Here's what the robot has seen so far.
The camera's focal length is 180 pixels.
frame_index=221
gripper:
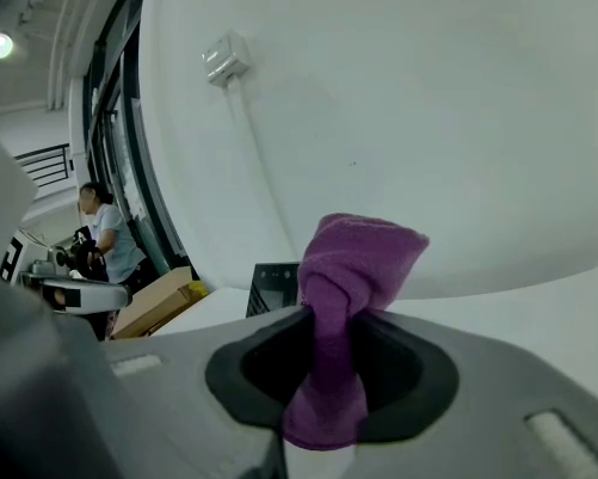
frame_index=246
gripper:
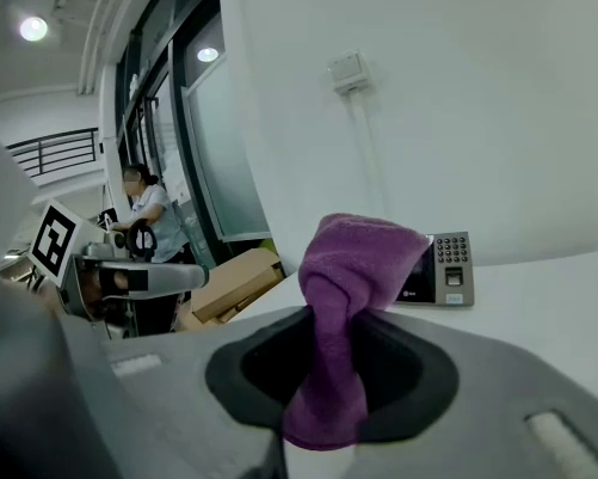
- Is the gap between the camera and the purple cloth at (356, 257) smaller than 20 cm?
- yes
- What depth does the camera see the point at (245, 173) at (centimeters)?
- roughly 108.9 cm
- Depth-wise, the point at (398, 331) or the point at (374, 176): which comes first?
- the point at (398, 331)
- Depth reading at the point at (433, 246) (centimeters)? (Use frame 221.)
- roughly 25.3 cm
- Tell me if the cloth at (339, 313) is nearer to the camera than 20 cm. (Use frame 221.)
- yes
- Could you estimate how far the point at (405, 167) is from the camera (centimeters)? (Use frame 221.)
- roughly 23.0 cm
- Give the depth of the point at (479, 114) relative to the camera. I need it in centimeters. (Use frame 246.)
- roughly 21.4 cm
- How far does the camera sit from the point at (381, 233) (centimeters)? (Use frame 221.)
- roughly 9.3 cm
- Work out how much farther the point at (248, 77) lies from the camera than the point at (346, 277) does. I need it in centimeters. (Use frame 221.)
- roughly 17.8 cm
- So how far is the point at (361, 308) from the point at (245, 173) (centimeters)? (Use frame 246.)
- roughly 115.3 cm
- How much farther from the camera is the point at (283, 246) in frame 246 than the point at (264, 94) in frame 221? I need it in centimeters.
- 33.0 cm
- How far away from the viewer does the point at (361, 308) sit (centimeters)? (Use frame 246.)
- roughly 9.8 cm
